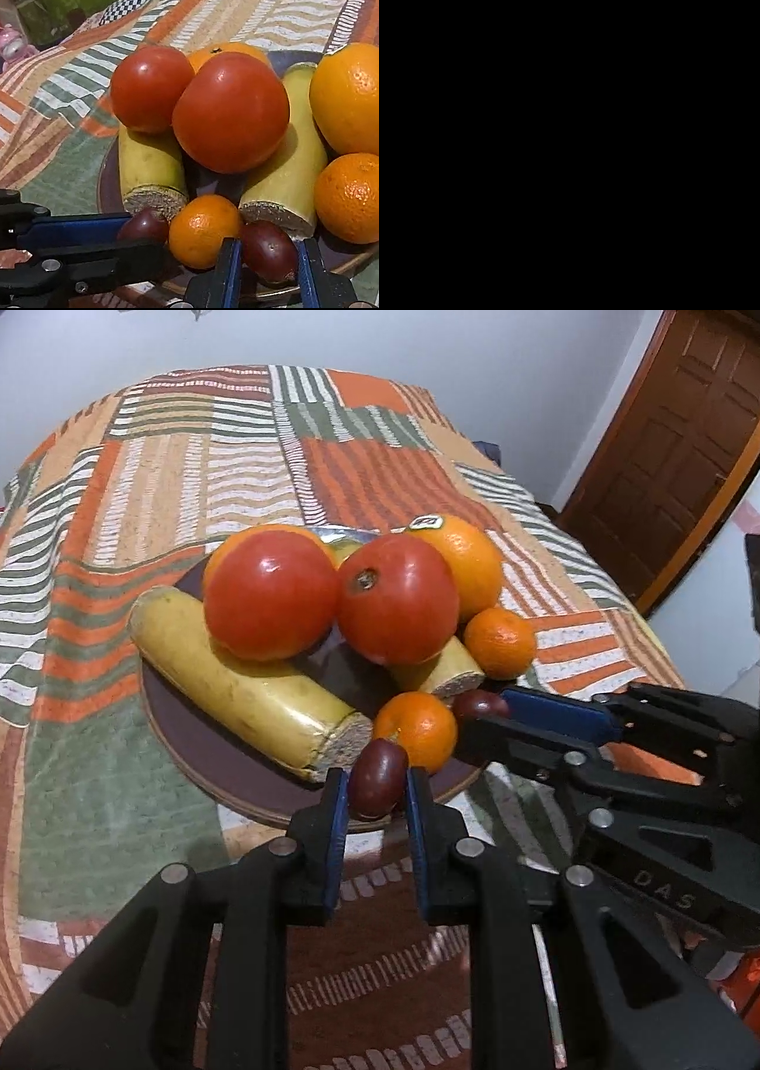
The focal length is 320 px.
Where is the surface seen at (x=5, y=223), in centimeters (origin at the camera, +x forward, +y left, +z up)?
(12.7, 8.5, -2.9)

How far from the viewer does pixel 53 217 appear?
134mm

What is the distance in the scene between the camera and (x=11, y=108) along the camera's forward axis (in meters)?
0.350

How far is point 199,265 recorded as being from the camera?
5.21 inches

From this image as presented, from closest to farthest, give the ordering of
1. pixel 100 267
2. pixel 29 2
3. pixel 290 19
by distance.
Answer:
pixel 100 267 → pixel 290 19 → pixel 29 2

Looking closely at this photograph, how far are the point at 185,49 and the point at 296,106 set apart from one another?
0.191 meters

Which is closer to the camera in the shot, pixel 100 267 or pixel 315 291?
pixel 315 291

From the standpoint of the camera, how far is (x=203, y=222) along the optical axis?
130 mm

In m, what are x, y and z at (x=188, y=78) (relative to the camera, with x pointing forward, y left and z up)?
(0.150, 0.001, 0.035)

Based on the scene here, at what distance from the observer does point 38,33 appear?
144.5 centimetres

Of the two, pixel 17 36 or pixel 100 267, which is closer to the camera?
pixel 100 267

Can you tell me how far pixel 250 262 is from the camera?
11.7 centimetres

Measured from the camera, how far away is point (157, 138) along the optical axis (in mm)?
171

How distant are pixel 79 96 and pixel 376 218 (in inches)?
12.16

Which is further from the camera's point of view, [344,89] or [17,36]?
[17,36]

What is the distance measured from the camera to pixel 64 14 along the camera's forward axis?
1.293 meters

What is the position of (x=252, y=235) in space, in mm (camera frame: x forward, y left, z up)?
(121, -24, -31)

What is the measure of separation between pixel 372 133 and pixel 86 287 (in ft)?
0.411

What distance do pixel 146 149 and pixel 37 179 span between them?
0.147m

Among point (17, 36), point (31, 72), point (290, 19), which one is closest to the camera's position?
point (290, 19)

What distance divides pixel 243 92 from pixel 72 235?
0.095 m

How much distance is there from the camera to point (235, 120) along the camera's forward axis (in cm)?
11.9

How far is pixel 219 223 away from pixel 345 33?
21.7 cm
